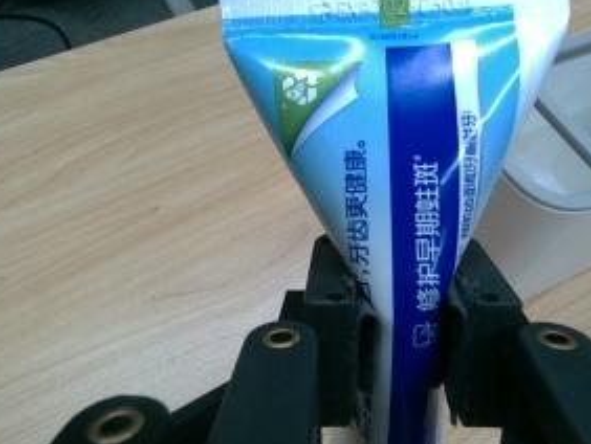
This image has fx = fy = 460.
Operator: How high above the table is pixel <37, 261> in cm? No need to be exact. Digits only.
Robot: 0
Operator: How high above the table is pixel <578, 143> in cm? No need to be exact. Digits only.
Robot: 11
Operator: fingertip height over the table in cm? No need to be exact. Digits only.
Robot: 14
